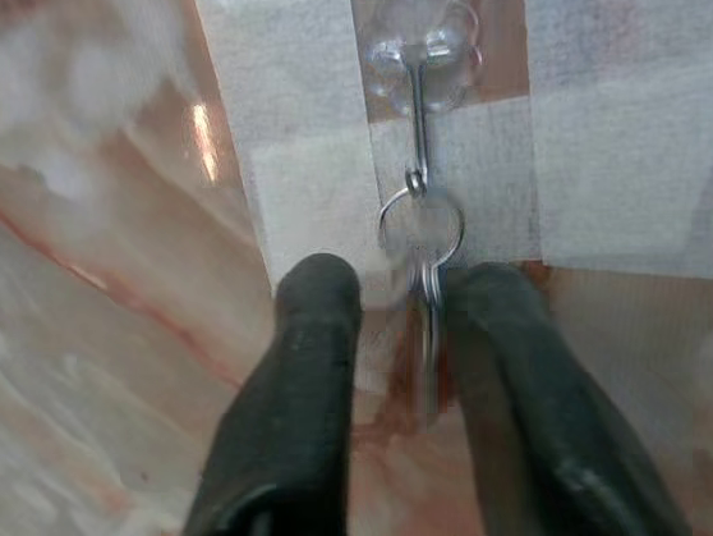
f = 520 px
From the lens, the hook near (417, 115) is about 10.2 cm away.
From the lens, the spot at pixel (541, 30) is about 8.9 cm away.
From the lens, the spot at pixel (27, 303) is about 16.7 cm away.
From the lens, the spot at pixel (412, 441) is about 13.5 cm away.
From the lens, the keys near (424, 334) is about 11.6 cm away.
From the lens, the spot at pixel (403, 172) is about 10.6 cm away.
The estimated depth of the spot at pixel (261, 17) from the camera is 9.9 cm.
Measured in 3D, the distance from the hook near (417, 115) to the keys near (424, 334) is 4.7 cm.
